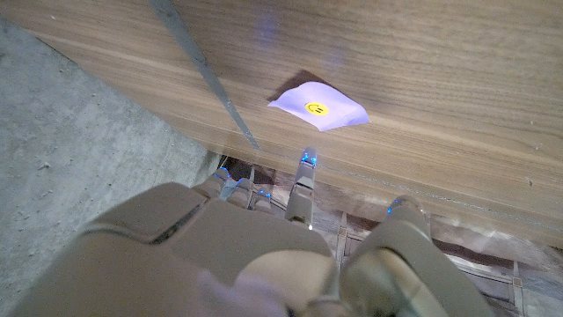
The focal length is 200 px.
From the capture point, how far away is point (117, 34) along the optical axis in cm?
17.4

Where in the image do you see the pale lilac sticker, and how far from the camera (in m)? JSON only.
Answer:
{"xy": [318, 105], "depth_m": 0.187}

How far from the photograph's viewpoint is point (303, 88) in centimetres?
15.8

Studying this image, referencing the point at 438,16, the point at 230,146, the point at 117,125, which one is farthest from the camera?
the point at 230,146

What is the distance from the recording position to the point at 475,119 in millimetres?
148

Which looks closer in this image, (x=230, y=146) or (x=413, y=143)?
(x=413, y=143)

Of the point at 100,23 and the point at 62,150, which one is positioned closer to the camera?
the point at 100,23

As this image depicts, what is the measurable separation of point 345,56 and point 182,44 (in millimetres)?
130

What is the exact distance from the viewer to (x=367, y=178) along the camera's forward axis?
1.419ft

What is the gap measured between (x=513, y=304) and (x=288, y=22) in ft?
3.119

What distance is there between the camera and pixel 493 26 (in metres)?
0.087

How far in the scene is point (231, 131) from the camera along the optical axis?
37.5cm

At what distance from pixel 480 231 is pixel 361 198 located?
395 millimetres

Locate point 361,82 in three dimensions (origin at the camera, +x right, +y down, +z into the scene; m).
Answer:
(0.056, -0.056, 0.143)

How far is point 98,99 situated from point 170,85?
0.564 ft

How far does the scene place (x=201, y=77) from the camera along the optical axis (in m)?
0.206

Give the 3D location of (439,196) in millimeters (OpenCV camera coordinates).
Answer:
(328, 62, 415)

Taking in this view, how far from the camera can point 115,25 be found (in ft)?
0.531
